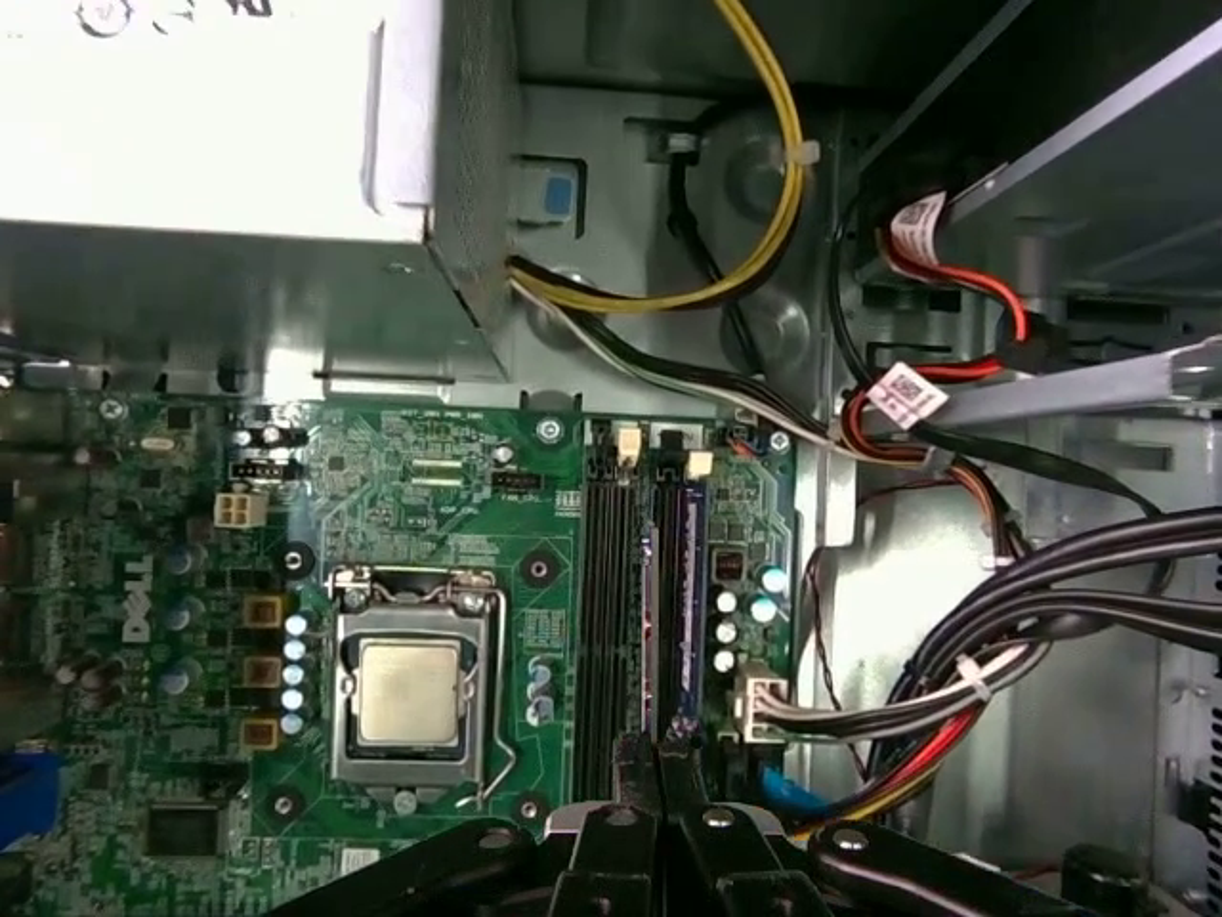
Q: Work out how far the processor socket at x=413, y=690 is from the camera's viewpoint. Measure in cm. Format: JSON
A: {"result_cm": 22.7}
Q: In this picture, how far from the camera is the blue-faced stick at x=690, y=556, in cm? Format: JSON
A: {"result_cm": 22.1}
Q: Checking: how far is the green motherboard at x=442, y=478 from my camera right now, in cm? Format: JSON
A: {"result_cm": 23.4}
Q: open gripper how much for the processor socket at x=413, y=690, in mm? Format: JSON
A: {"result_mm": 31}
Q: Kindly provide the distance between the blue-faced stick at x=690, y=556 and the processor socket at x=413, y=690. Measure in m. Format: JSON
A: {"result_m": 0.092}
